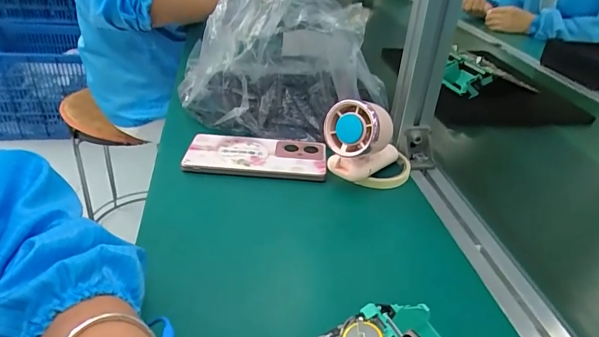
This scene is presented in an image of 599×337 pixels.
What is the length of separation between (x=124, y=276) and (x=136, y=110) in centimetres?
82.9

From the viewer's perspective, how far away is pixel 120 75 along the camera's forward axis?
1.00 m

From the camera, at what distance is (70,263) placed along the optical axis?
0.839ft

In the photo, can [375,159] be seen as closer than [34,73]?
Yes

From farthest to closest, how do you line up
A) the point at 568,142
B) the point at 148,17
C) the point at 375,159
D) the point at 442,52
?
the point at 148,17 → the point at 568,142 → the point at 442,52 → the point at 375,159

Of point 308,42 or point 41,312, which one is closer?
point 41,312

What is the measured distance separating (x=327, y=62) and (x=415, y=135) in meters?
0.16

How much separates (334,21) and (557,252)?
0.65 metres

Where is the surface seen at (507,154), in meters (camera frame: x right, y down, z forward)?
(0.351, -0.024, 0.718)

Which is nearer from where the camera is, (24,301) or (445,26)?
(24,301)

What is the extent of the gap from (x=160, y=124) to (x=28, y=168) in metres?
0.84

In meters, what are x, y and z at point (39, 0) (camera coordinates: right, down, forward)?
(-1.248, -0.805, 2.049)

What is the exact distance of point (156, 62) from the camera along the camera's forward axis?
965mm

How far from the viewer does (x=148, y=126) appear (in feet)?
3.62

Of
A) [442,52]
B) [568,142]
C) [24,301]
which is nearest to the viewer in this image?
[24,301]

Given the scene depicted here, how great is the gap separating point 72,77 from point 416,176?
69.27 inches

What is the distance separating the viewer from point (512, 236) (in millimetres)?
831

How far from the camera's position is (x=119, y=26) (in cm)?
84.3

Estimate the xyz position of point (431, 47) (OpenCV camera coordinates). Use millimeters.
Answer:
(158, -145, 509)

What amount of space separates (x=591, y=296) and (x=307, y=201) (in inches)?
26.37

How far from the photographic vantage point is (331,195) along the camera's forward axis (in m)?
0.48

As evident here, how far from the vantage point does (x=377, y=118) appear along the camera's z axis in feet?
1.45

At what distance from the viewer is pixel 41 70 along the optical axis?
1.82 metres
